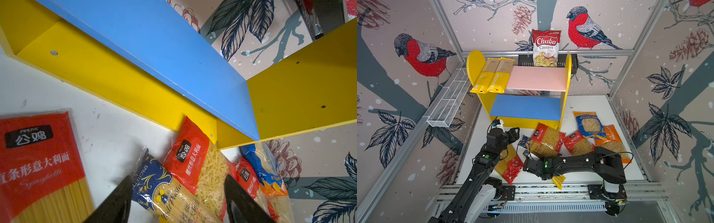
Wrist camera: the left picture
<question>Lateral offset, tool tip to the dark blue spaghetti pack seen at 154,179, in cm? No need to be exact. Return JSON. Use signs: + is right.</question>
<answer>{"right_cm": -4}</answer>
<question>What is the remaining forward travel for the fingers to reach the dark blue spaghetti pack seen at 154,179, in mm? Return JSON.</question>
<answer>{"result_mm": 88}</answer>
